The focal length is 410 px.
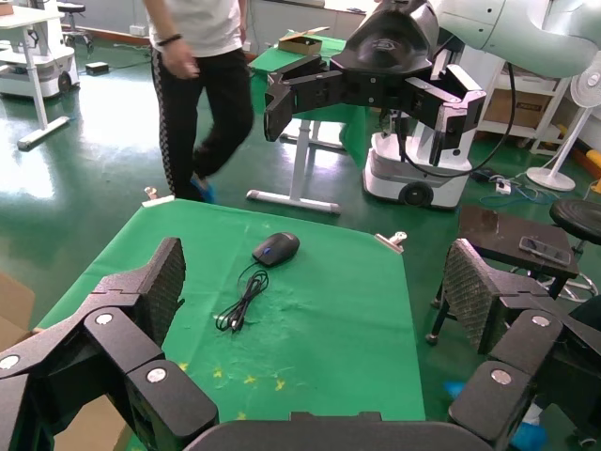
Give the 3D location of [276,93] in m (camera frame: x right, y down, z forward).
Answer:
(-0.020, -0.109, 0.338)

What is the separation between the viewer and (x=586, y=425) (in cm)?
10.1

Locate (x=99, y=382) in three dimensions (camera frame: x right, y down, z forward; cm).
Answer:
(-5.1, 4.0, 10.0)

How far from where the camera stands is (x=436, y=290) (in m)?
1.982

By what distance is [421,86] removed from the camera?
1.098ft

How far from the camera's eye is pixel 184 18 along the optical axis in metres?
1.495

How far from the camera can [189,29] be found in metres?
1.522

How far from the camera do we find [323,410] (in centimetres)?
54.6

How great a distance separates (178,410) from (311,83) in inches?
12.45

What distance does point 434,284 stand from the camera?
6.648 ft

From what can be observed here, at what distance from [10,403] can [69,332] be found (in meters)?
0.024

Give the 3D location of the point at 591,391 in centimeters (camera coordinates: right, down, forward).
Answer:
(6.9, 3.9, 9.8)

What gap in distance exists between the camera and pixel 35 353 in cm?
9.1

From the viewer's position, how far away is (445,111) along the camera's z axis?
11.89 inches
